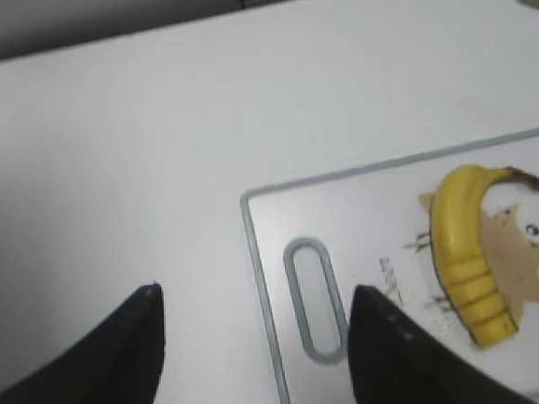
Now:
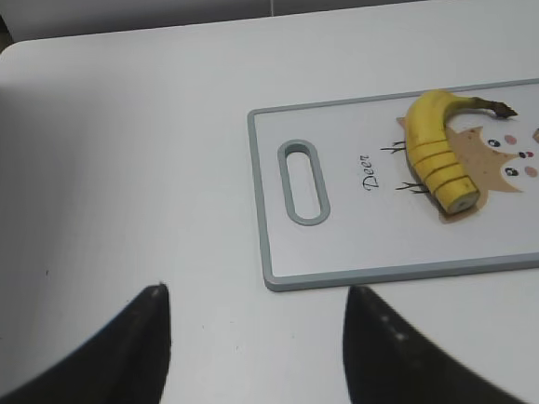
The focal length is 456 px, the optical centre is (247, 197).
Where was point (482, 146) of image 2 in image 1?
[519, 236]
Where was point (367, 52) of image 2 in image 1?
[378, 72]
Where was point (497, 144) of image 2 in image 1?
[536, 232]
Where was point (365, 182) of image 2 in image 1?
hidden
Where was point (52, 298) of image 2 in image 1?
out of view
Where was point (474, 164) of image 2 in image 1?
[509, 264]
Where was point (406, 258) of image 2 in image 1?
out of view
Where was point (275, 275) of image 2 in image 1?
out of view
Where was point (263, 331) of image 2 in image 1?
out of view
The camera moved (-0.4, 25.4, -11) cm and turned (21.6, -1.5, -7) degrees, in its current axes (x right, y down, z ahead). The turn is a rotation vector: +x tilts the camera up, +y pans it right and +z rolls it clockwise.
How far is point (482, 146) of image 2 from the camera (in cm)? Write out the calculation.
Match in image 1: (519, 236)
Lens distortion: small
With the camera's turn undone = (519, 236) rotated by (-21.6, 1.5, 7) degrees = (553, 467)
Parallax in y = 467 - 146 = 321 px
Pixels from centre = 467 - 197 = 270 px
Depth = (focal length * move down - pixels from centre * move ahead) / parallax = (456 * 25.4 - 270 * (-11)) / 321 = (11582.4 - (-2970)) / 321 = 14552.4 / 321 = 45.3 cm
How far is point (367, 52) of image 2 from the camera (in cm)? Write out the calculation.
Match in image 1: (378, 72)
Lens distortion: small
With the camera's turn undone = (378, 72) rotated by (-21.6, 1.5, 7) degrees = (391, 264)
Parallax in y = 264 - 52 = 212 px
Pixels from centre = 264 - 197 = 67 px
Depth = (focal length * move down - pixels from centre * move ahead) / parallax = (456 * 25.4 - 67 * (-11)) / 212 = (11582.4 - (-737)) / 212 = 12319.4 / 212 = 58.1 cm
